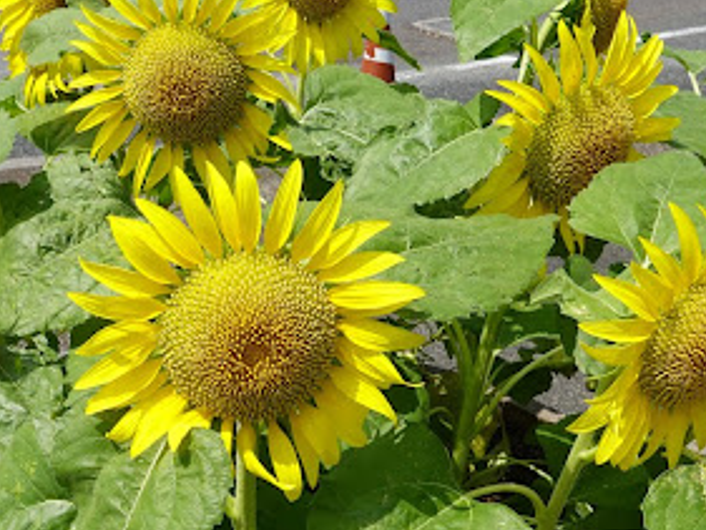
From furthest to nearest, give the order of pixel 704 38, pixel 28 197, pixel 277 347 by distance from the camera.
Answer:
1. pixel 704 38
2. pixel 28 197
3. pixel 277 347

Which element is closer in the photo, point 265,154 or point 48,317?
point 48,317

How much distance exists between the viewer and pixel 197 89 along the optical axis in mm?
1726

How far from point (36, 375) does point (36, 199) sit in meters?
0.50

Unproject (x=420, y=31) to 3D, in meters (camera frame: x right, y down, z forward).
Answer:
(0.54, -1.88, 10.05)

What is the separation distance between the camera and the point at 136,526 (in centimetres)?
128

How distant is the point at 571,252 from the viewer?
190 cm

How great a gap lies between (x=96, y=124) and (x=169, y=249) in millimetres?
511

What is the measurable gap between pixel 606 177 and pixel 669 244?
0.49 ft

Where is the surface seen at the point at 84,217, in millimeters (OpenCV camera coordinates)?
(-374, -66, 1681)

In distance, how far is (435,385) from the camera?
2.30 meters

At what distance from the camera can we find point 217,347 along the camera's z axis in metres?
1.27

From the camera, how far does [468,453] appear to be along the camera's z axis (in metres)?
2.09

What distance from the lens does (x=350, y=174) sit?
2032mm

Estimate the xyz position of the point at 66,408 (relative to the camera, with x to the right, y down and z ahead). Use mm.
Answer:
(-384, 192, 1602)

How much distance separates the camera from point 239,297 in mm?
1271

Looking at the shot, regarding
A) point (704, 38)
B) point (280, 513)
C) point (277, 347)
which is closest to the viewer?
point (277, 347)

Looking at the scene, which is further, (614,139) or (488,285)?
(614,139)

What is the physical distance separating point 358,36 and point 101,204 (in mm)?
693

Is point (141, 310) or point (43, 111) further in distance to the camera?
point (43, 111)

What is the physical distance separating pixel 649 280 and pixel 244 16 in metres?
0.80

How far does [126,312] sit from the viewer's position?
1.29 metres

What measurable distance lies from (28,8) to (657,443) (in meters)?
1.36
